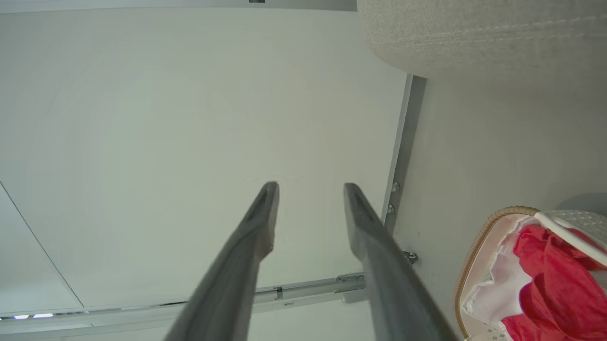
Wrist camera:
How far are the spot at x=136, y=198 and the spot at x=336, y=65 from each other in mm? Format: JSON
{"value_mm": 693}
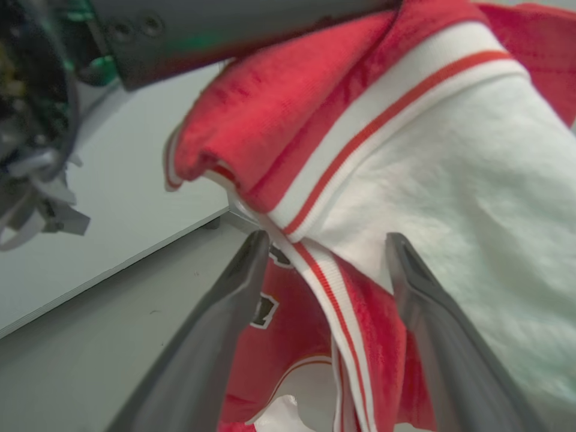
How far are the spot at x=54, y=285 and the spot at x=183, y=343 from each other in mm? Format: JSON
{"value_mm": 659}
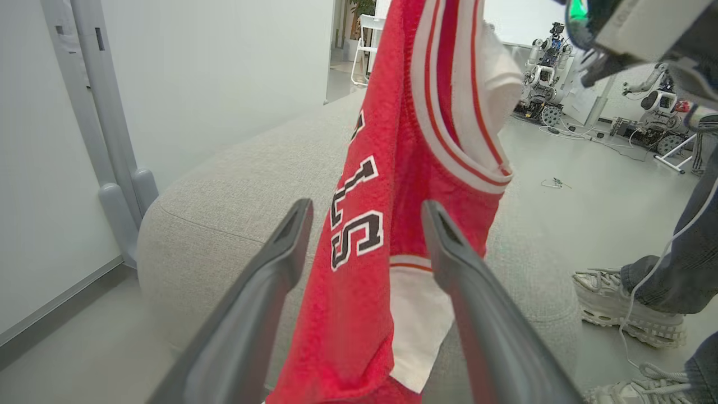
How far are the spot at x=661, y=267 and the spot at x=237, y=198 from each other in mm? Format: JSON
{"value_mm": 867}
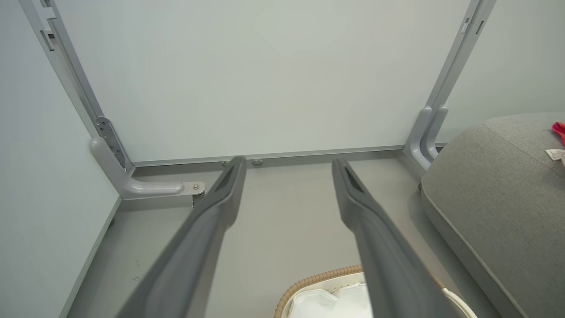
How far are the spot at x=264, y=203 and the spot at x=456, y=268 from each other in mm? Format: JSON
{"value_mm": 520}
